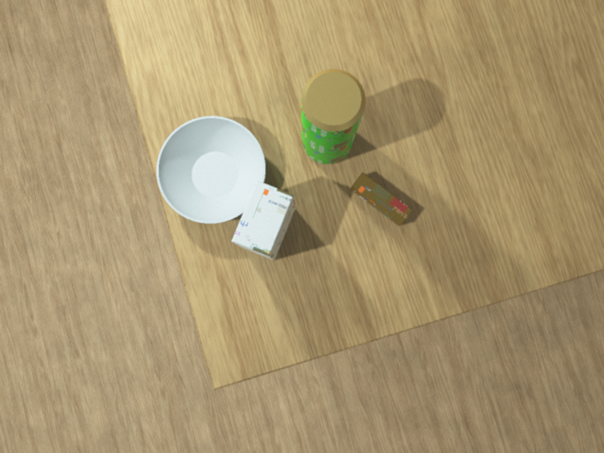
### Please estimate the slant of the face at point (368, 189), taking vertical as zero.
89°

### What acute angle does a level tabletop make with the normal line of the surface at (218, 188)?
90°

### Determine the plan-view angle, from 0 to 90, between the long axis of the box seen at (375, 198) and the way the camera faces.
51°

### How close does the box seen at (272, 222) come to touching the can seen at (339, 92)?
5.3 cm

